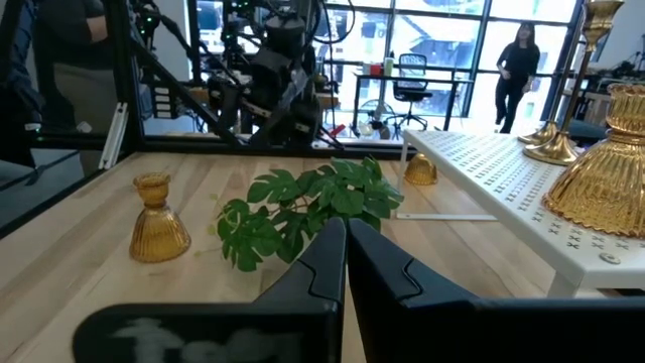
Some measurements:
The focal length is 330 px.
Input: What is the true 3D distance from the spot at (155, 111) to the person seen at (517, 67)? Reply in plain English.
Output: In the real scene, the spot at (155, 111) and the person seen at (517, 67) are separated by 3.35 m, point to point.
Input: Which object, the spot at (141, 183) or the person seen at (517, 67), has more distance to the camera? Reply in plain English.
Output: From the camera's viewpoint, the farther of the spot at (141, 183) and the person seen at (517, 67) is the person seen at (517, 67).
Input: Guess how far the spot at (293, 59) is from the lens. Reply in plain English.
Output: Relative to the camera, the spot at (293, 59) sits at a depth of 0.51 m.
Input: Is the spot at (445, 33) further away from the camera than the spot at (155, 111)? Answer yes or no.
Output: Yes
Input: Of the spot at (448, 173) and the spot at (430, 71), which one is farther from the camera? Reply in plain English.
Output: Checking the spot at (430, 71) against the spot at (448, 173), the farther from the camera turns out to be the spot at (430, 71).
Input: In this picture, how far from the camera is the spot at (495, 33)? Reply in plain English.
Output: Looking through the camera, the spot at (495, 33) is about 3.42 m away.
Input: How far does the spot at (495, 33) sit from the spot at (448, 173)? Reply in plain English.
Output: From the spot at (448, 173) to the spot at (495, 33) it is 3.85 m.
